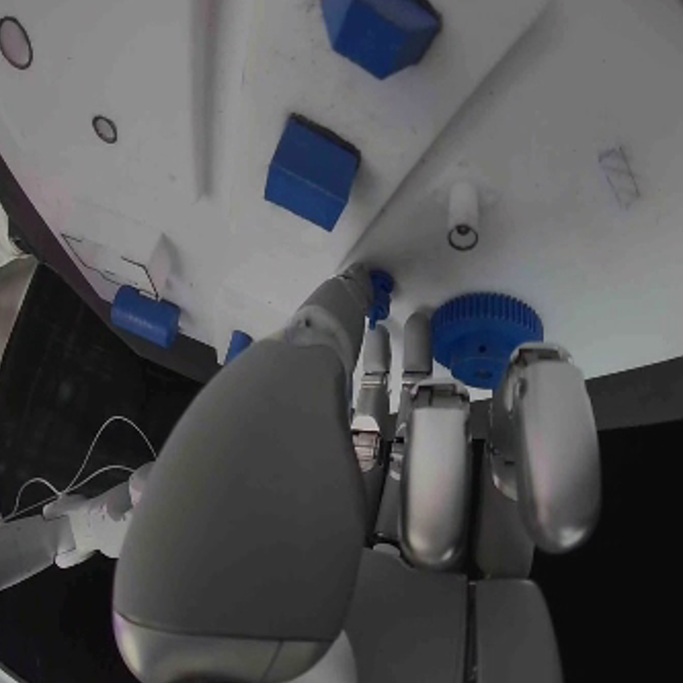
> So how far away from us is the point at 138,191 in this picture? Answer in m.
About 0.099 m.
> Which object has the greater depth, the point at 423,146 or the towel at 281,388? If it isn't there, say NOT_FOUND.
NOT_FOUND
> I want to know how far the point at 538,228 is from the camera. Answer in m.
About 0.079 m.
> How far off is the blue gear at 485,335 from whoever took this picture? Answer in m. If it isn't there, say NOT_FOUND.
About 0.116 m.
